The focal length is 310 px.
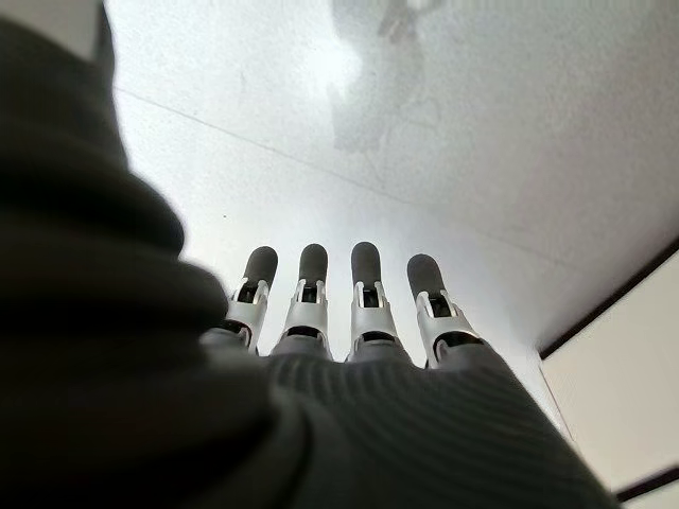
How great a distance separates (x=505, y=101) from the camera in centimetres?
23.2

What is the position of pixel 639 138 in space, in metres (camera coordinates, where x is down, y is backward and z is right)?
(-0.090, -0.230, 0.246)

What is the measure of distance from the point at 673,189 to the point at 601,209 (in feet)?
0.171

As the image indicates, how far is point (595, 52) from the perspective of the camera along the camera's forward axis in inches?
8.08

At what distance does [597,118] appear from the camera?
0.228 meters

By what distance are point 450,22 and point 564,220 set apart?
0.641ft

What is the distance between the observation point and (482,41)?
0.698ft

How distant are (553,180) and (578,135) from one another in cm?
3.8

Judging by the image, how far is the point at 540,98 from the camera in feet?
0.744

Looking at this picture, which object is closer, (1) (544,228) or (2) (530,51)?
(2) (530,51)

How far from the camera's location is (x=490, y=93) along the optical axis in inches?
9.09

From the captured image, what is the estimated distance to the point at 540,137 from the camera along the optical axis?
24.2cm

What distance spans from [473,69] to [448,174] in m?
0.079

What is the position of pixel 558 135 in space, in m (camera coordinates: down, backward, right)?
(-0.094, -0.239, 0.188)

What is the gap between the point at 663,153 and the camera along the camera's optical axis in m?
0.233

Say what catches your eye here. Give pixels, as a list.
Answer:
- bare floor (476, 128)

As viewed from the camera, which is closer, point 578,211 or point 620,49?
point 620,49
